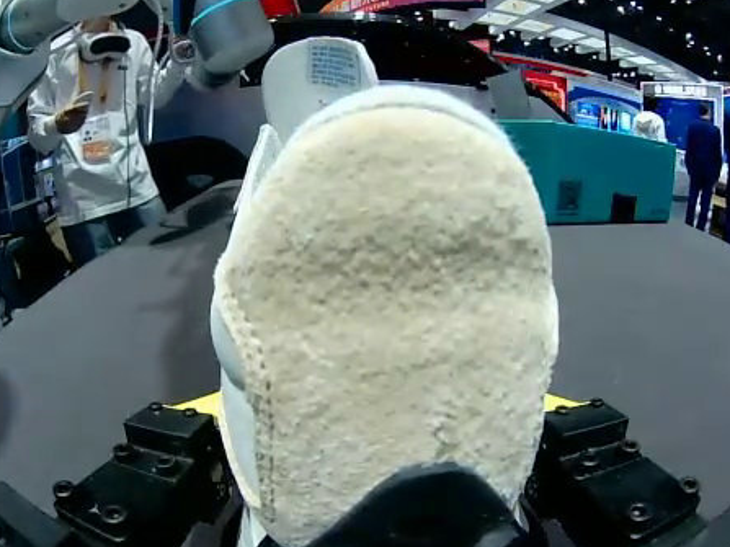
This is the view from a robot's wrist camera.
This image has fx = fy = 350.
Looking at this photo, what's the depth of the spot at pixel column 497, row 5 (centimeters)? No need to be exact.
That's 462 cm.
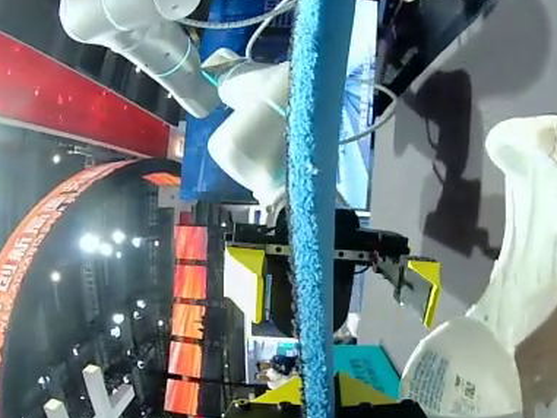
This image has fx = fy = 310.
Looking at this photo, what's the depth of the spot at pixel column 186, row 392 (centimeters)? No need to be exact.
That's 536 cm.
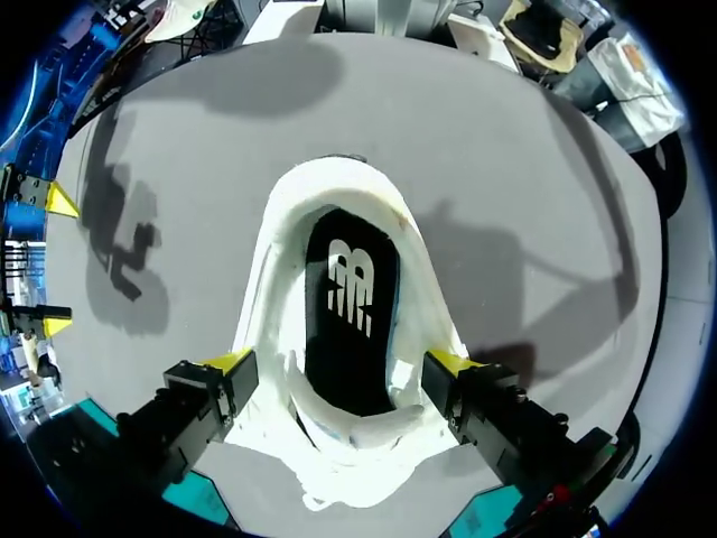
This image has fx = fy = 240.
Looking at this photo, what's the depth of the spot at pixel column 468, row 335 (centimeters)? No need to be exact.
That's 19 cm.
